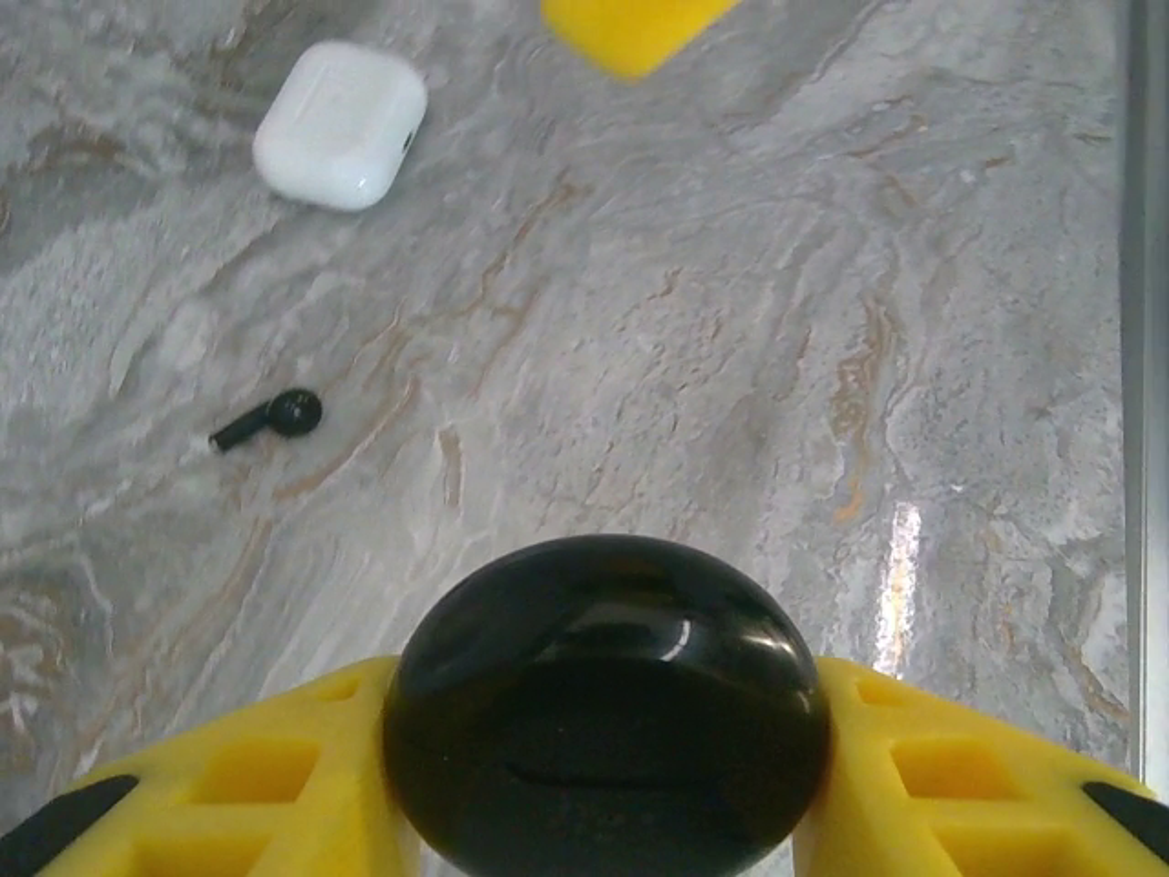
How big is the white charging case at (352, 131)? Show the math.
Real size ≈ 4.3 cm
Endpoints: (279, 95), (403, 157)
Size in the image = √((403 − 279)² + (157 − 95)²) = 139 px
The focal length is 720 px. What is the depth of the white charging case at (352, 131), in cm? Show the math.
Depth = focal length × real size / size in the image = 720 × 4.3 / 139 = 22.3 cm
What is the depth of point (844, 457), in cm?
21.2
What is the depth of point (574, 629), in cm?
6.8
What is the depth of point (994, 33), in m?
0.28
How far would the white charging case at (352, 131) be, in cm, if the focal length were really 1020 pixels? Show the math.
Depth = focal length × real size / size in the image = 1020 × 4.3 / 139 = 31.6 cm
